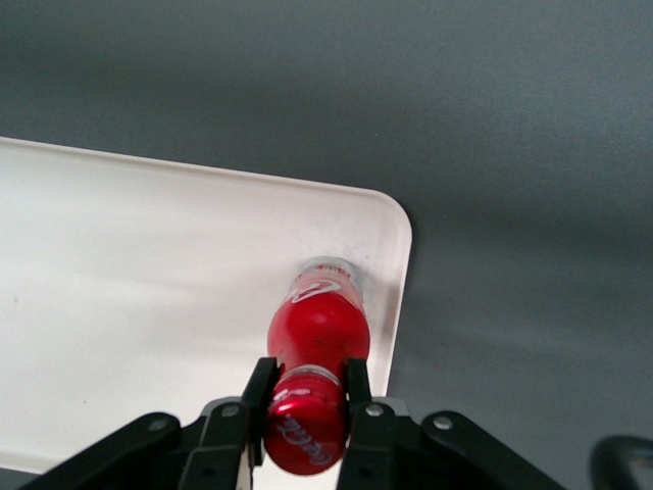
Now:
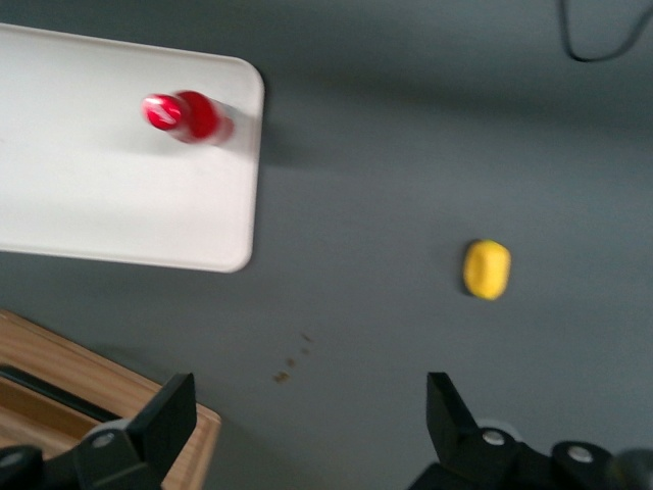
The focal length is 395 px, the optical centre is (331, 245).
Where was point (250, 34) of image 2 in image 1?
[396, 154]
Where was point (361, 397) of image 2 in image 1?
out of view
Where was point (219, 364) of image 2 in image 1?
out of view
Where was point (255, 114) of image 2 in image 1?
[395, 278]
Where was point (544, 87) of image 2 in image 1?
out of view
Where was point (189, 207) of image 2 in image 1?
hidden
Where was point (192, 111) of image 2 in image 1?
[341, 352]
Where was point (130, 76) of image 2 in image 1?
[207, 214]
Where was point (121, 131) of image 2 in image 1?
[186, 294]
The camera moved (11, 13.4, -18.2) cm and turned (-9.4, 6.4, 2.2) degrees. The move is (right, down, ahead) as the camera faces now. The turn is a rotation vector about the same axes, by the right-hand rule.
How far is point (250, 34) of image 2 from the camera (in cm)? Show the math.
In image 1: (396, 154)
Lens distortion: small
Without the rotation = (396, 154) rotated by (9.4, -6.4, -2.2) degrees = (349, 82)
Parallax in x = 349 - 250 = 99 px
Pixels from centre = 349 - 331 = 18 px
Depth = (focal length * move right - pixels from centre * move ahead) / parallax = (395 * 11 - 18 * (-18.2)) / 99 = (4345 - (-327.6)) / 99 = 4672.6 / 99 = 47.2 cm
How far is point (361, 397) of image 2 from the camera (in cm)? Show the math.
In image 1: out of view, so can't triangulate
Depth by eye ~ 59.8 cm
